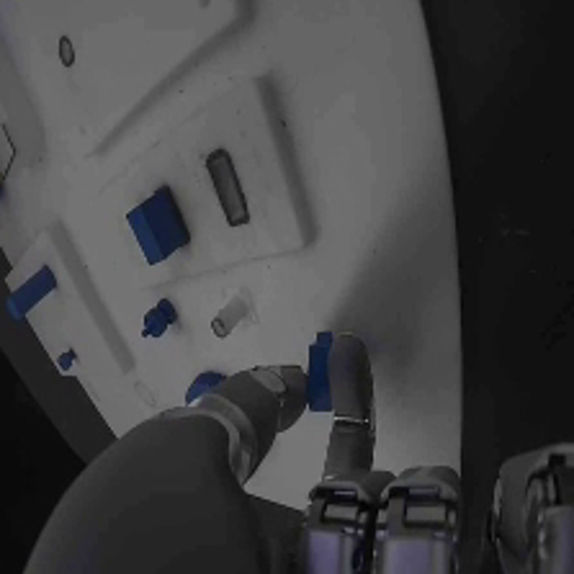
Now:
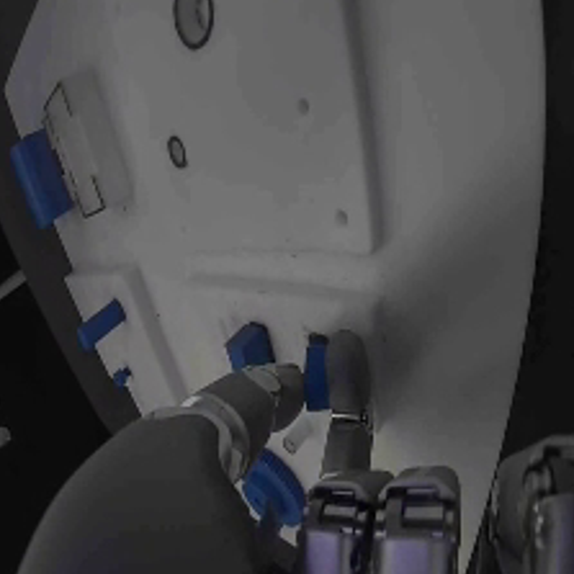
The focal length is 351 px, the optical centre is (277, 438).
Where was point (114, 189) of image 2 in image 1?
[25, 137]
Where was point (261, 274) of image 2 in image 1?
[157, 135]
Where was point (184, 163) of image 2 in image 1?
[72, 59]
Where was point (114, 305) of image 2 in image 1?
[44, 272]
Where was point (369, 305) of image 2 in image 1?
[253, 78]
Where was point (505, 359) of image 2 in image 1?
[416, 62]
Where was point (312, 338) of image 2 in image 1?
[209, 159]
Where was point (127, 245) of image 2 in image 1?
[48, 201]
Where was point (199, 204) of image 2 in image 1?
[90, 90]
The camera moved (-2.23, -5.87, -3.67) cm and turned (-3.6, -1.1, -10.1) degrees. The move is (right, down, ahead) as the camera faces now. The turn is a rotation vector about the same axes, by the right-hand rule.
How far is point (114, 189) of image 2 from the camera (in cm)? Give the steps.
Match in image 1: (25, 137)
Lens distortion: too large to triangulate
Depth by eye: about 17.3 cm
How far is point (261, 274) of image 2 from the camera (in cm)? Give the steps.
Match in image 1: (157, 135)
Lens distortion: too large to triangulate
Depth by eye: about 15.5 cm
